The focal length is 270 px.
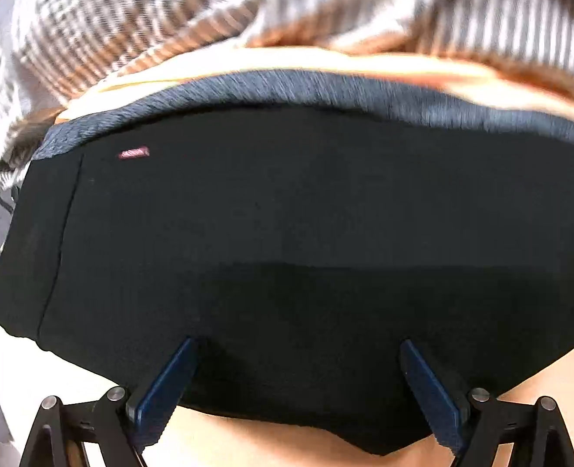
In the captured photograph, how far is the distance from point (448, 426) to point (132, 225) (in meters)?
0.158

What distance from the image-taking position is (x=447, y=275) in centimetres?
11.0

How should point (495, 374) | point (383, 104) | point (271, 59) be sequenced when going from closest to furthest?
point (495, 374) → point (383, 104) → point (271, 59)

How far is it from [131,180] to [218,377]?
112mm

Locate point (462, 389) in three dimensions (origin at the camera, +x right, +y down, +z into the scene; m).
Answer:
(0.057, 0.049, 0.063)

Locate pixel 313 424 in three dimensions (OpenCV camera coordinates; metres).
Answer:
(0.011, 0.080, 0.093)

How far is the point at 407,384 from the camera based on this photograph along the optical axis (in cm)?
9.4

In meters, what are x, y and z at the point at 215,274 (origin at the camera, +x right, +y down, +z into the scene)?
(-0.031, 0.017, 0.113)

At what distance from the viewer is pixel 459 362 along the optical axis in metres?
0.096

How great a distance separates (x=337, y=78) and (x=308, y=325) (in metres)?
0.123

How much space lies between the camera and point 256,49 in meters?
0.163

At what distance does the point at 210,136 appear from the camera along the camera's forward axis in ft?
0.436

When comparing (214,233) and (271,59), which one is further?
(271,59)

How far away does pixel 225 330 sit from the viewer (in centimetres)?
10.6

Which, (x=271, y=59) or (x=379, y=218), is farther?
(x=271, y=59)

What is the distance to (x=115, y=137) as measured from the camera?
0.140 meters

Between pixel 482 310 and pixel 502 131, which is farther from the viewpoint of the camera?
pixel 502 131

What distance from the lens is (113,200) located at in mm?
129

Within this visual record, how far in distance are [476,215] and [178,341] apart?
0.526ft

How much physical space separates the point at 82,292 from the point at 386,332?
156mm

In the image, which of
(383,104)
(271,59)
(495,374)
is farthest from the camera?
(271,59)

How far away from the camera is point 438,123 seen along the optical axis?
0.438ft

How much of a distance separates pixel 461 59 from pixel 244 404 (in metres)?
0.269
